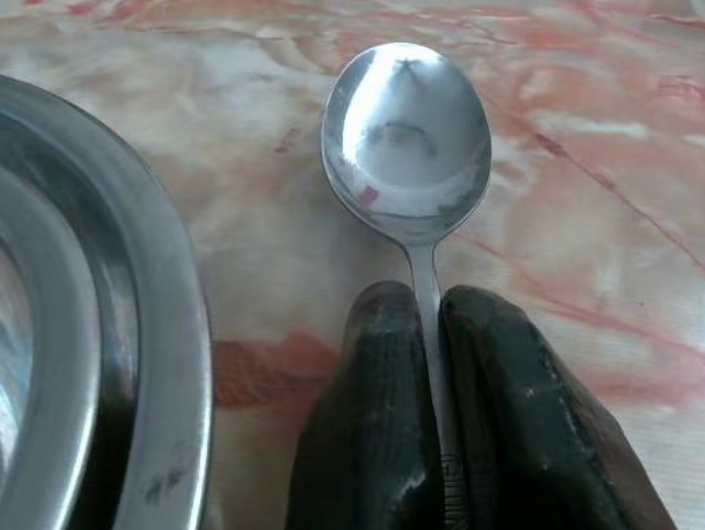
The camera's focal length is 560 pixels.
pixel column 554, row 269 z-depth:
13.5 centimetres.
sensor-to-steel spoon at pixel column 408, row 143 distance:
12.9 centimetres.
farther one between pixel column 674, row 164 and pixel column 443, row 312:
Pixel column 674, row 164.
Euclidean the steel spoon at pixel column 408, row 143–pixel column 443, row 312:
5.4 centimetres.
